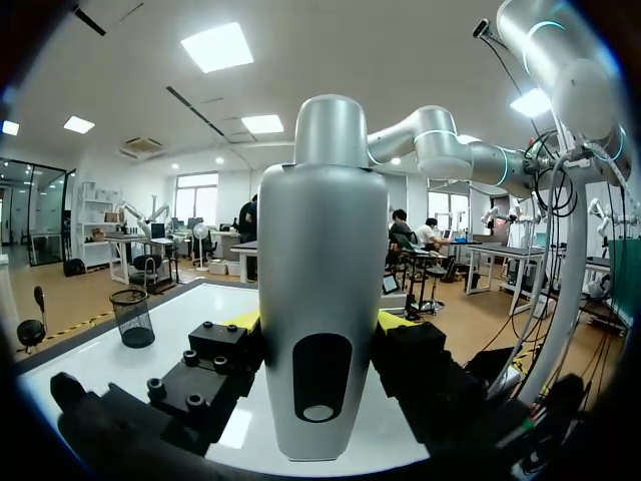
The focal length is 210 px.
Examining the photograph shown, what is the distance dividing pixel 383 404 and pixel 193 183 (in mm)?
6699

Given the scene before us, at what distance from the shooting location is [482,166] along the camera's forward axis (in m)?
0.40

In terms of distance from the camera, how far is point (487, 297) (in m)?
2.35

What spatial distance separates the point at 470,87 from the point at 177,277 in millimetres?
4928

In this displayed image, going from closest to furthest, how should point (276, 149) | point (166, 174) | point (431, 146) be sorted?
point (431, 146) → point (276, 149) → point (166, 174)

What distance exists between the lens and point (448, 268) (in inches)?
88.77

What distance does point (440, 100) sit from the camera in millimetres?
2007

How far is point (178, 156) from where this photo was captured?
3793mm

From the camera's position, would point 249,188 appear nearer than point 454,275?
No

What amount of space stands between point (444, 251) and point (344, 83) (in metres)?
3.76

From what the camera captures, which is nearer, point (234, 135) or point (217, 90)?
point (217, 90)

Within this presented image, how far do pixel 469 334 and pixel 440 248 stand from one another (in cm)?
238.3

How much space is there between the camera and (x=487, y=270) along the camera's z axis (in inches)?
155.80

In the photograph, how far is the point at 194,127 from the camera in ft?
9.33

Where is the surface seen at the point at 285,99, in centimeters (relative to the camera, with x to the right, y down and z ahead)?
(-45.3, -178.1, 238.5)

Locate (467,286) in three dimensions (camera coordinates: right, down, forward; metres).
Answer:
(2.371, 0.843, 2.740)

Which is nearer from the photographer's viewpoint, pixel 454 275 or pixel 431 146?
pixel 431 146

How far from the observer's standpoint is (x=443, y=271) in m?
2.33

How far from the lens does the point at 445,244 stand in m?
3.49

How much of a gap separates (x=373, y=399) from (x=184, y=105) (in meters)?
3.38

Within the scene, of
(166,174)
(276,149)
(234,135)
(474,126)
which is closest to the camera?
(474,126)

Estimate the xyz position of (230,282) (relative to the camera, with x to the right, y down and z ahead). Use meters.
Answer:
(-0.357, 0.193, 0.780)

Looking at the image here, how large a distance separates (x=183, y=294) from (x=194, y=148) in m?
4.42
